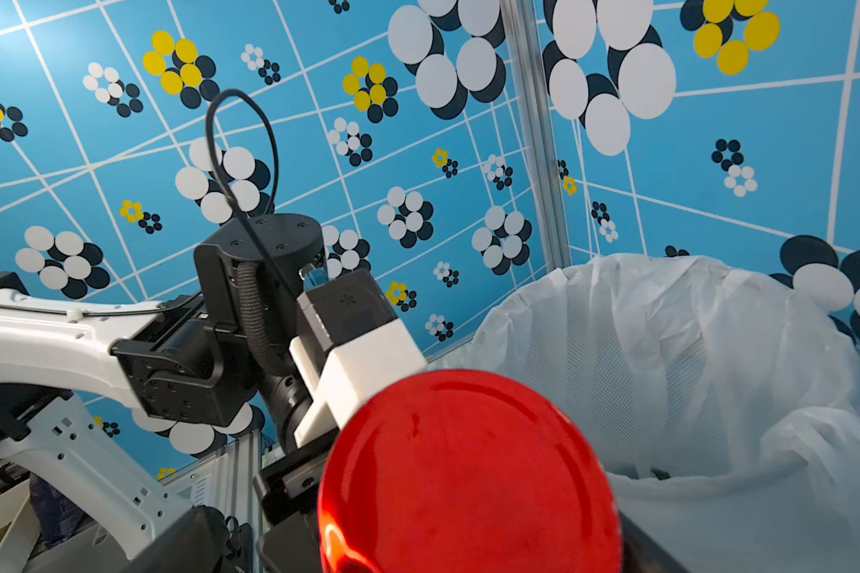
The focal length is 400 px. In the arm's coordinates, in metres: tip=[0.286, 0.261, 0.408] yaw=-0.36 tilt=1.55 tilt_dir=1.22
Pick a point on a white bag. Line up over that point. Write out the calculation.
White bag: pixel (698, 386)
Where the gripper would land: (393, 531)
Offset right in the image ≈ 0.222 m
Offset up in the image ≈ 0.233 m
Image right, in the arm's axes = (cos(yaw), sin(yaw)) = (cos(-0.36), sin(-0.36)) = (0.936, -0.352)
Image up, in the arm's axes = (-sin(yaw), cos(yaw)) = (0.352, 0.936)
Move = offset right × image right + offset up × image up = 0.222 × (0.936, -0.352) + 0.233 × (0.352, 0.936) = (0.290, 0.140) m
Target = tip + move = (0.286, 0.261) + (0.290, 0.140) = (0.576, 0.401) m
Length of the move = √(0.290² + 0.140²) = 0.322 m
Already lined up (within 0.02 m)? 0.322 ≥ 0.02, so no
